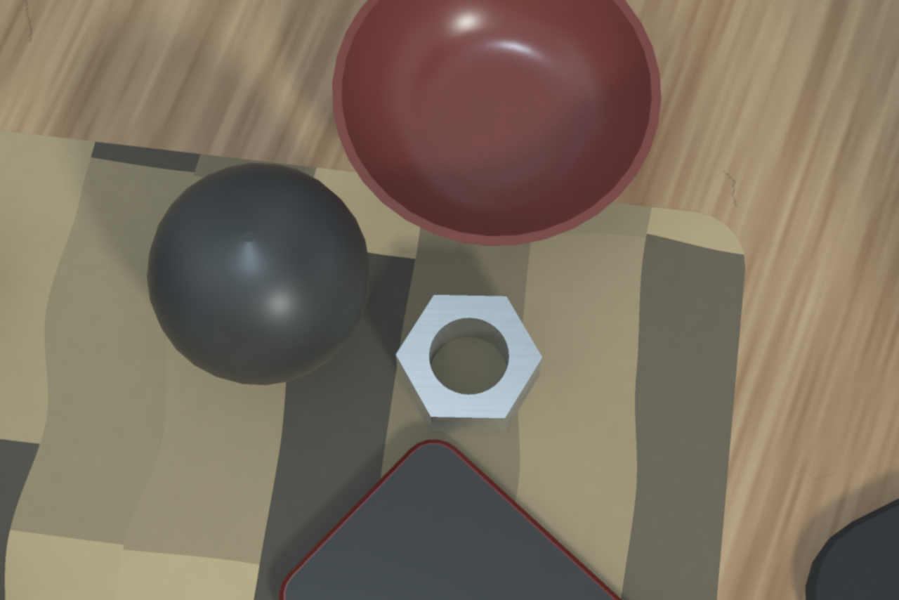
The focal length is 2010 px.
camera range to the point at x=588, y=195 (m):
0.629
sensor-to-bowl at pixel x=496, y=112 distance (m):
0.652
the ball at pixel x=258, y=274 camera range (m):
0.571
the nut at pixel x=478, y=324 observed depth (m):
0.618
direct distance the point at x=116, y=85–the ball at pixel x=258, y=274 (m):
0.122
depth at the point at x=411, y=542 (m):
0.604
